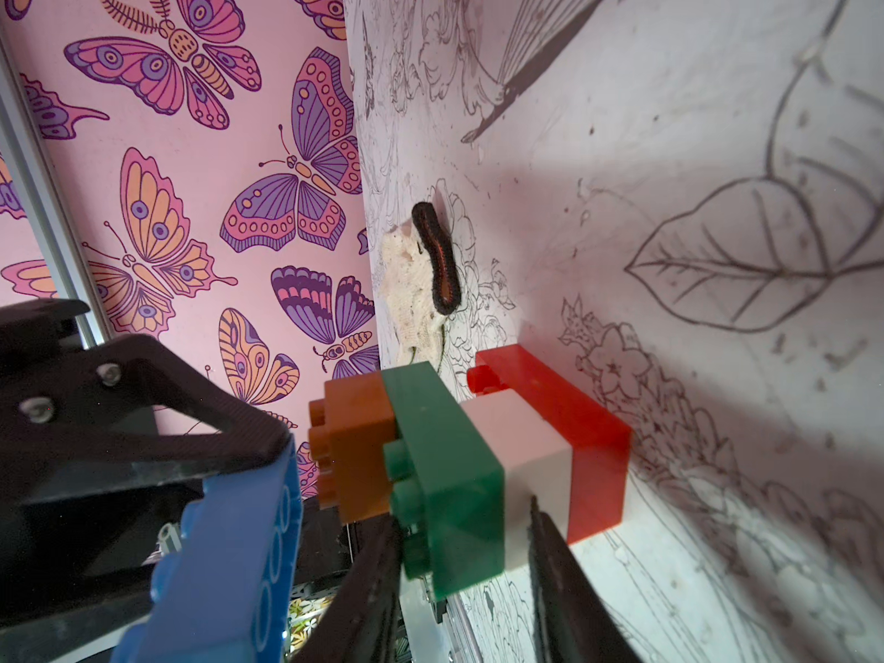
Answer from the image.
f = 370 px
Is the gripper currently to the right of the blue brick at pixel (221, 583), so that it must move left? Yes
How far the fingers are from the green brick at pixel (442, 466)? 2.1 cm, roughly.
